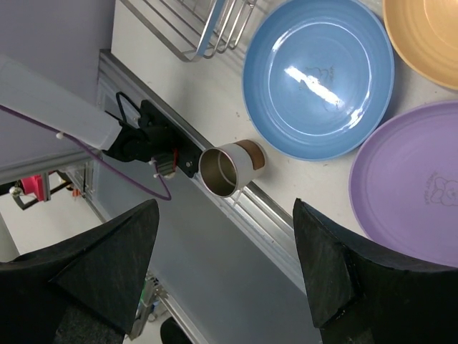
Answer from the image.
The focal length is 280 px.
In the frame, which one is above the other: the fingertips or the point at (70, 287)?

the fingertips

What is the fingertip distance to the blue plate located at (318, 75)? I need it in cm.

27.5

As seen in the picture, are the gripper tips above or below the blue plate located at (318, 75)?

below

